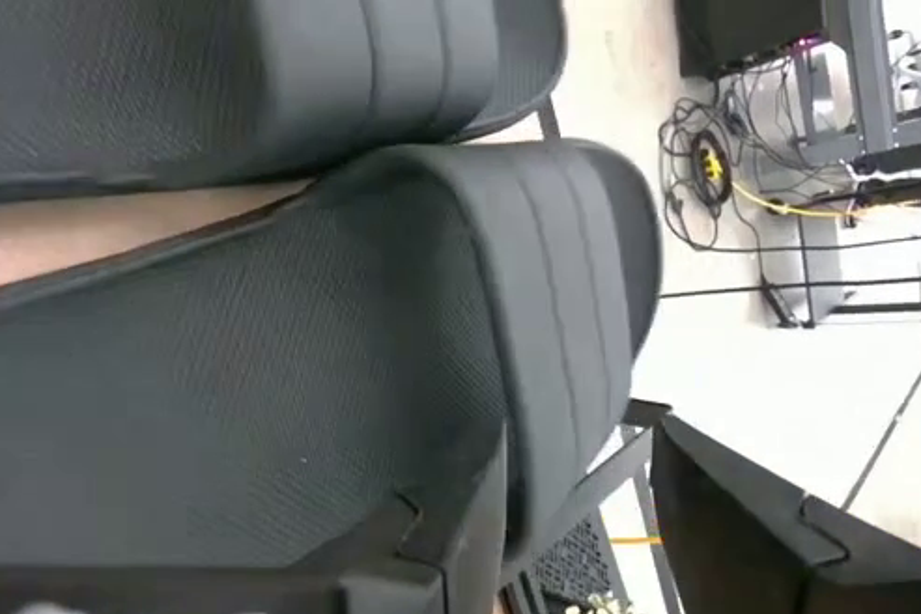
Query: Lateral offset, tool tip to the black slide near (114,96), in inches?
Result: left: 3.0 in
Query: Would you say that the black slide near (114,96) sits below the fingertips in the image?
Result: no
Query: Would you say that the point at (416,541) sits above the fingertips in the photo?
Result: no
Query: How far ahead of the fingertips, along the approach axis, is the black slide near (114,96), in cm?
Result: 1.0 cm
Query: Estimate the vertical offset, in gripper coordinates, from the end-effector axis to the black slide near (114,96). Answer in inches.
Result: up: 2.3 in
